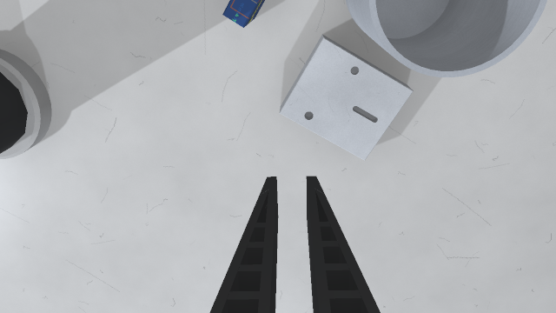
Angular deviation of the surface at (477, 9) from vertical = 0°
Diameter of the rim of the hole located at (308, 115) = 0.007 metres
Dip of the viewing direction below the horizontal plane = 68°
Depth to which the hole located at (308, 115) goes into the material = 0.008 metres
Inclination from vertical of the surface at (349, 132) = 90°
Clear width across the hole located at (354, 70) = 0.006 metres
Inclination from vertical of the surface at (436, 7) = 90°
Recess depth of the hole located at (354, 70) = 0.005 metres
